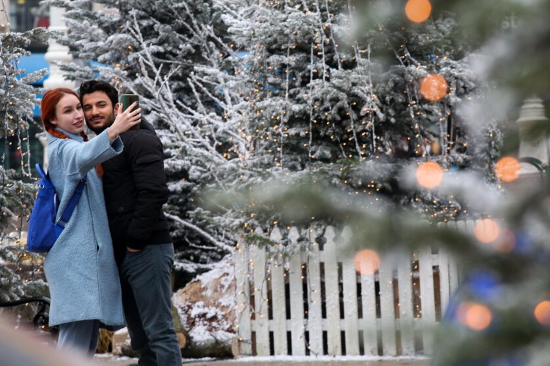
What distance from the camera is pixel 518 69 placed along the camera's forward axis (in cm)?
217

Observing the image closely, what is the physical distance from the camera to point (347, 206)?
2.66 m

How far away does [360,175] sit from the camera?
2.88 meters

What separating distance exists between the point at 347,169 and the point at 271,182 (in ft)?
3.91

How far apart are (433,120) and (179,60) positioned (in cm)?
592

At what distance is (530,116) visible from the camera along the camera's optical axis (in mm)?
2354

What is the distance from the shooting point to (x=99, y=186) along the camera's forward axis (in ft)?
30.3

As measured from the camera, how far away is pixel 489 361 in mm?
2234

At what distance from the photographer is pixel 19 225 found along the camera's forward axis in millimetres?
16947

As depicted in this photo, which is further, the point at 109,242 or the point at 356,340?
the point at 109,242

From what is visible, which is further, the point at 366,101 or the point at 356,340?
the point at 366,101

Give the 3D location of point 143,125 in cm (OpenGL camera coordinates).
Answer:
(-75, 33, -970)

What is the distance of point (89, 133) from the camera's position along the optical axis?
1825 cm

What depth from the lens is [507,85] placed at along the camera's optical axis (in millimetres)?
2158

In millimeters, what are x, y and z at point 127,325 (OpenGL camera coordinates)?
(-843, -815, -9723)

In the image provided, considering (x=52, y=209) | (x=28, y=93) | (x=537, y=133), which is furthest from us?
(x=28, y=93)

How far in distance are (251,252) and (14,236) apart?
7.19 feet

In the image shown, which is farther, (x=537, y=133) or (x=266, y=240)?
(x=266, y=240)

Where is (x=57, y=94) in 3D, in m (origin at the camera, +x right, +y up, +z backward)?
(-1.14, 0.46, -8.91)

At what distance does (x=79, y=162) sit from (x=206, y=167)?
10.7 m

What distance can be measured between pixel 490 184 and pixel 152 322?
5675 millimetres

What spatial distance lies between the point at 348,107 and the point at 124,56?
6.78m

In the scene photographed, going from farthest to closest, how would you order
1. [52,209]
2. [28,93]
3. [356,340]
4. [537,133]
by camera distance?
[28,93], [52,209], [356,340], [537,133]
